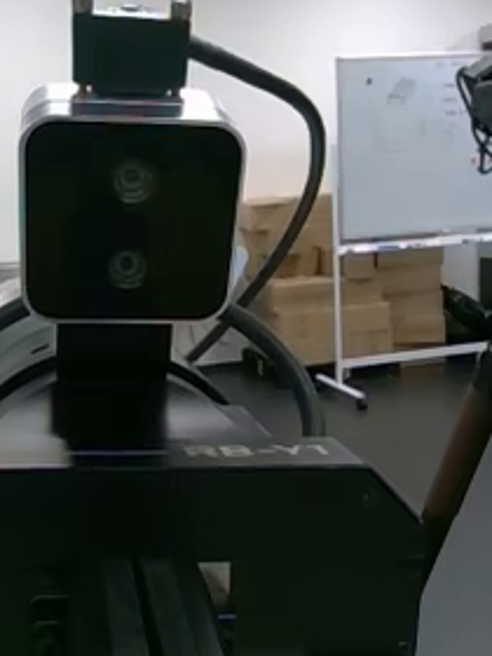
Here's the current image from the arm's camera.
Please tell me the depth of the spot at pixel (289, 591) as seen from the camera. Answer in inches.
Approximately 6.8 inches.

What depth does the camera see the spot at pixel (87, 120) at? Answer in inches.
6.4 inches from the camera.

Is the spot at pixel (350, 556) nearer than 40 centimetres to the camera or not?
yes

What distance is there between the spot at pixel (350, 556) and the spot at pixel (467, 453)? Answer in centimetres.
I'd say 98.8 centimetres.

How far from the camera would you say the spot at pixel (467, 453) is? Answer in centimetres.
Its depth is about 112.5 centimetres.

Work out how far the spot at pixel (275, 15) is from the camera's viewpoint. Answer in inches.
206.2 inches from the camera.

